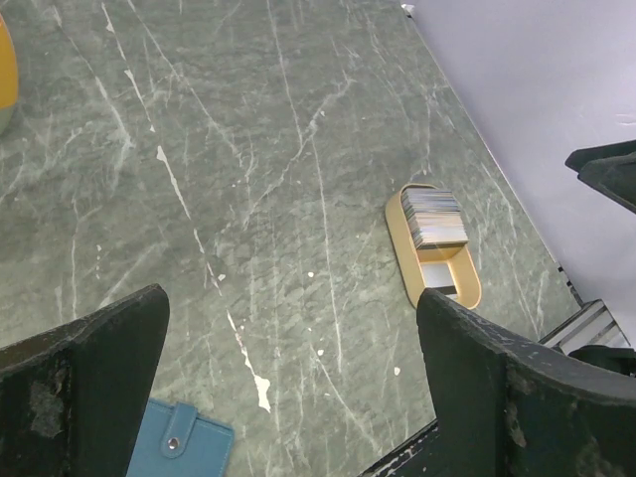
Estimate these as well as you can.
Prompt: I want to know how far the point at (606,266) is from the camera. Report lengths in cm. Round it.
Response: 77 centimetres

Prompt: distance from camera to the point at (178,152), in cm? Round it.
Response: 51 centimetres

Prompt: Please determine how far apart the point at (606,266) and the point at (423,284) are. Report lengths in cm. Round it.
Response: 44 centimetres

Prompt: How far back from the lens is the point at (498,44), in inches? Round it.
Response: 32 inches

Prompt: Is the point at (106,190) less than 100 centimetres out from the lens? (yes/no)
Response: yes

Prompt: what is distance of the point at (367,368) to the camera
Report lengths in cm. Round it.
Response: 51 centimetres

